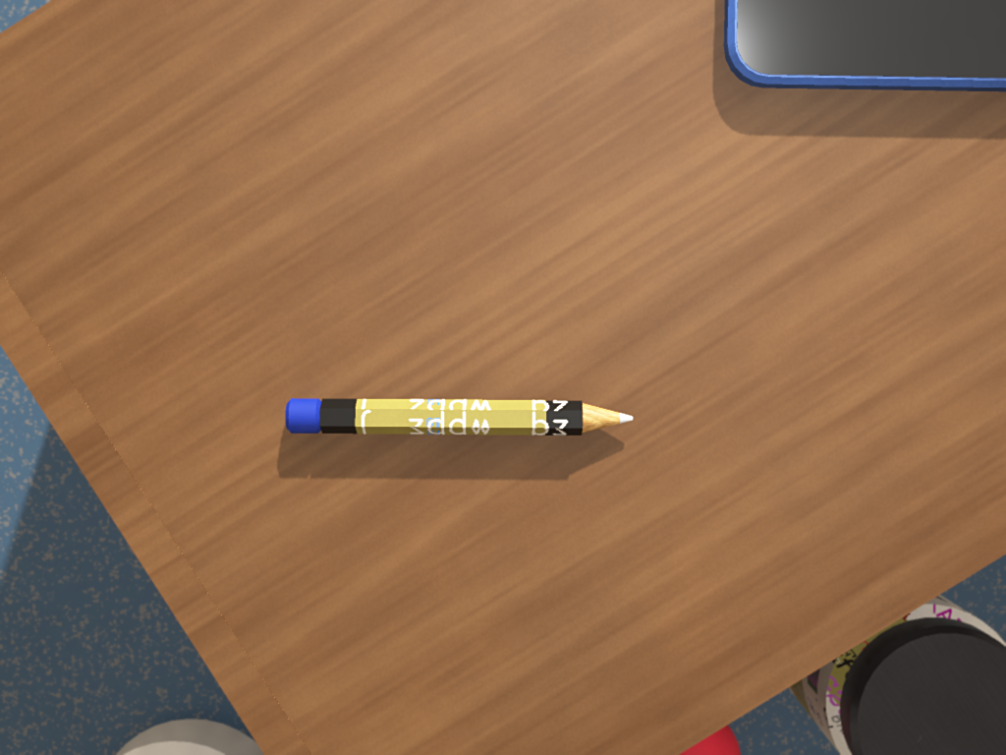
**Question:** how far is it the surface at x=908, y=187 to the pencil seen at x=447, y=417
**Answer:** Straight line: 13.1 centimetres.

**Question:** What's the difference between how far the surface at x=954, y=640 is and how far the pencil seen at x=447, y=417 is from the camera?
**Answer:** Around 8.3 centimetres deeper.

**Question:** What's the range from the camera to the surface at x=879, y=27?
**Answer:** The camera is 29.4 centimetres from the surface at x=879, y=27.

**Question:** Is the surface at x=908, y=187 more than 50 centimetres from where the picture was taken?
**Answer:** no

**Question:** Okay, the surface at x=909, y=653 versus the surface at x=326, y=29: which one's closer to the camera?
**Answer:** That's the surface at x=326, y=29.

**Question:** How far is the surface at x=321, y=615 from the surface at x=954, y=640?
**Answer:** Estimated: 20.6 centimetres.

